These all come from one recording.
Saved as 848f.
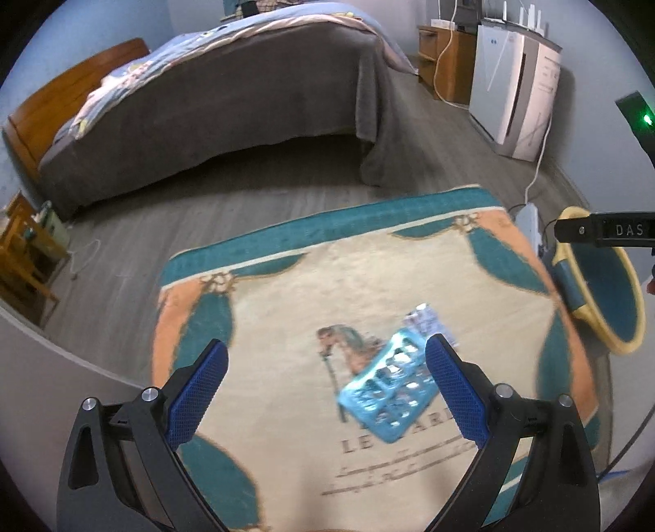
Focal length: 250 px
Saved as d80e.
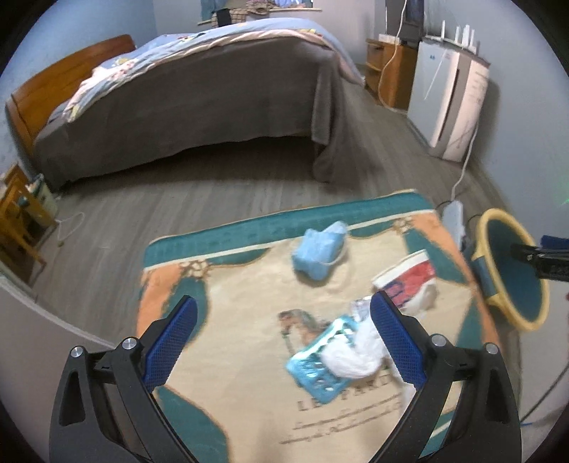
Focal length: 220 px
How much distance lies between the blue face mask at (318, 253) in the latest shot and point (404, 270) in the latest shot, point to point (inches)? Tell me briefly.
Straight line: 4.8 inches.

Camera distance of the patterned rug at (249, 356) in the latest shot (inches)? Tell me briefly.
9.1 inches from the camera.

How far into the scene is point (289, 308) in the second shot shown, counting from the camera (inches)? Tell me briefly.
10.5 inches.

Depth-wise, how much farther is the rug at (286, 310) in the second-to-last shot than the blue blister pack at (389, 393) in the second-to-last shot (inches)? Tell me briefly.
Roughly 2.6 inches farther from the camera.

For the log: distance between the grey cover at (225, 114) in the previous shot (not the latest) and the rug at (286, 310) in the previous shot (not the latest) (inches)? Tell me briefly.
Somewhere around 26.1 inches.

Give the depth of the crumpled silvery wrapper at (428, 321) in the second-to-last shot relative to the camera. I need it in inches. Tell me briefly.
Approximately 9.3 inches.

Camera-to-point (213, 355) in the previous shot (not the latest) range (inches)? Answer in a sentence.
It's about 3.8 inches away.

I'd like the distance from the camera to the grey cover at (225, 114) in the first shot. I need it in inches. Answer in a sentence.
It's roughly 23.8 inches from the lens.

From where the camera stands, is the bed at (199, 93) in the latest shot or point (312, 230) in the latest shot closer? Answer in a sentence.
Point (312, 230) in the latest shot is closer.

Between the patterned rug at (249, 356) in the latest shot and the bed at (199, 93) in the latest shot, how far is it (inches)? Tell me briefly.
About 29.5 inches apart.

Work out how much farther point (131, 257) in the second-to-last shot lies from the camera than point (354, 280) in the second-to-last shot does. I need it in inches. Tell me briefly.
Looks like 15.8 inches.

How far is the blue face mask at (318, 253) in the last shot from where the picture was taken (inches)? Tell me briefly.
Close to 10.8 inches.

